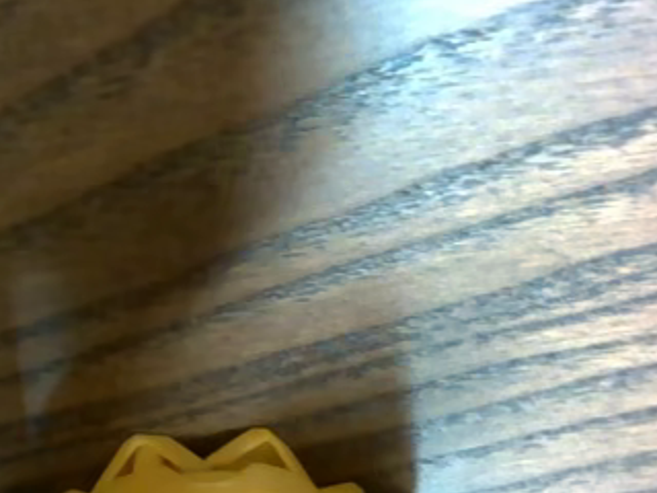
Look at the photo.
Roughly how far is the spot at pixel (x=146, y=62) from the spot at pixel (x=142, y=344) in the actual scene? Approximately 3.4cm.
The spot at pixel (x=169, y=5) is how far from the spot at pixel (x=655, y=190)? Approximately 6.0cm.
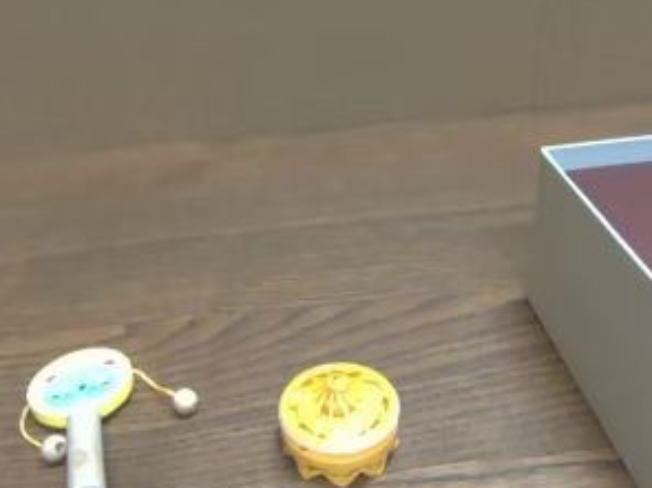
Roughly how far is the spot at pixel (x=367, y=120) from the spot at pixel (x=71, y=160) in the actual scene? Approximately 25.3cm.
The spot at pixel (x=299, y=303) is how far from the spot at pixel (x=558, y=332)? Approximately 14.0cm.
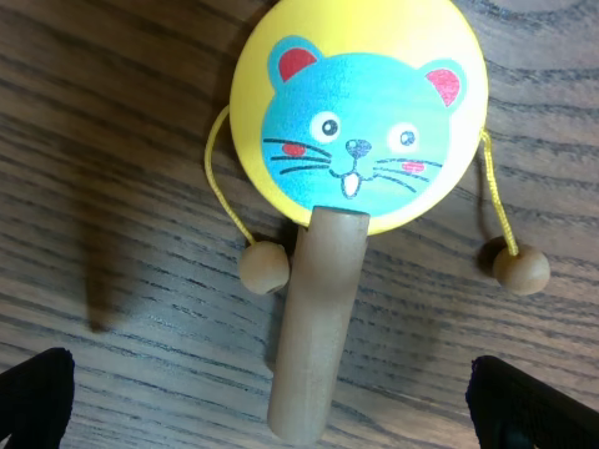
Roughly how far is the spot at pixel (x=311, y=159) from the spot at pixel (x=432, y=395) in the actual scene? Approximately 8.3cm.
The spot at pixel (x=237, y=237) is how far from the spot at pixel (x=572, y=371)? Approximately 10.4cm.
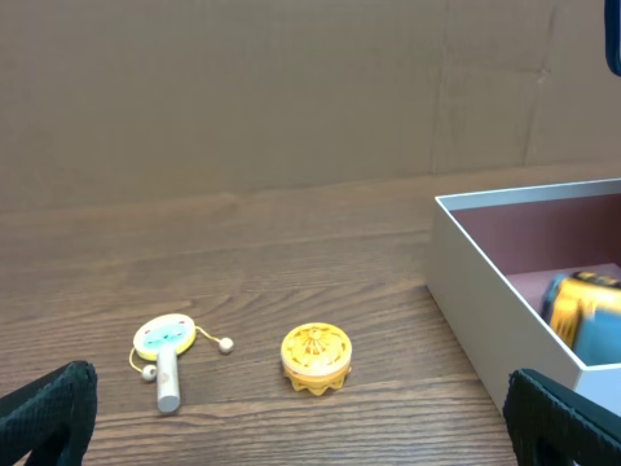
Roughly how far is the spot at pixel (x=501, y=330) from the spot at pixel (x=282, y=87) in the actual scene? Approximately 41.5cm.
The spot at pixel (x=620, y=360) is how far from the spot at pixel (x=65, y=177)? Approximately 64.6cm.
